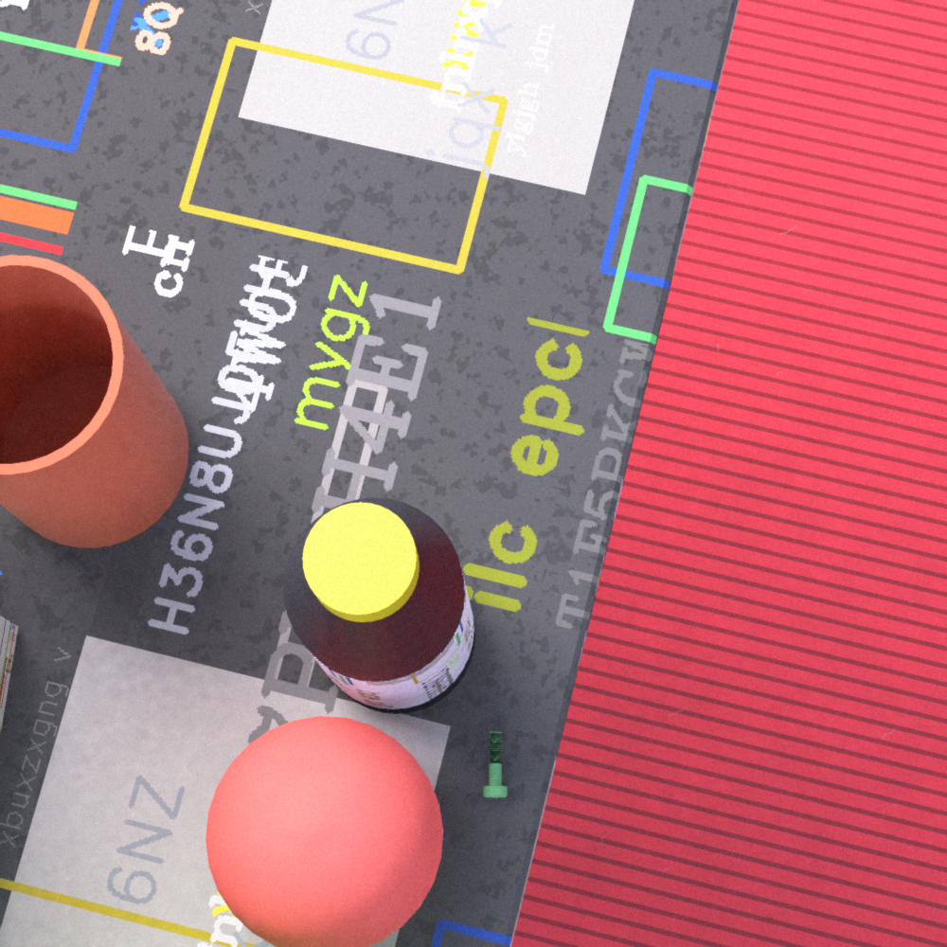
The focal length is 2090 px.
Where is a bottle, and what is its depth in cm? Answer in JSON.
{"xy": [382, 604], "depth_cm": 54.8}
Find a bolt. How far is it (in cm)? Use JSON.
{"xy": [495, 769], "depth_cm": 67.0}
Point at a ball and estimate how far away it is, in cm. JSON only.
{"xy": [324, 834], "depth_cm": 60.2}
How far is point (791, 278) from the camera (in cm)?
166.9
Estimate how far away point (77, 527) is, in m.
0.665
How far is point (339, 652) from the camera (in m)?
0.580
